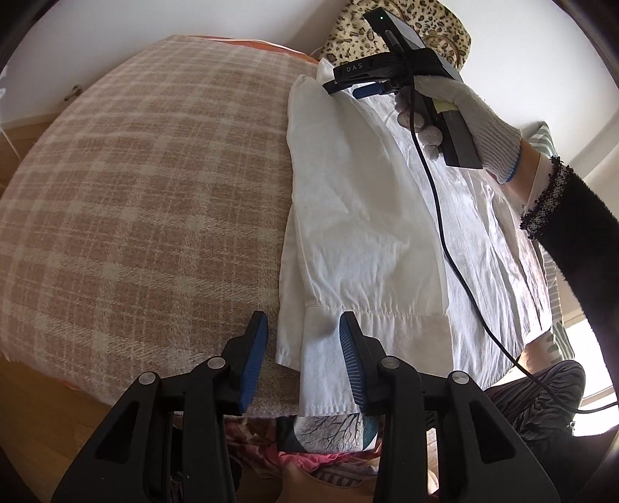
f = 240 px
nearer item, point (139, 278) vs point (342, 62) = point (139, 278)
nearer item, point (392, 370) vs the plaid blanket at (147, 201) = point (392, 370)
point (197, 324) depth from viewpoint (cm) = 10.9
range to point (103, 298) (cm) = 9.2
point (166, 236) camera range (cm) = 12.2
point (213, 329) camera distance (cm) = 11.1
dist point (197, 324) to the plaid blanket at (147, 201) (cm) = 8.5
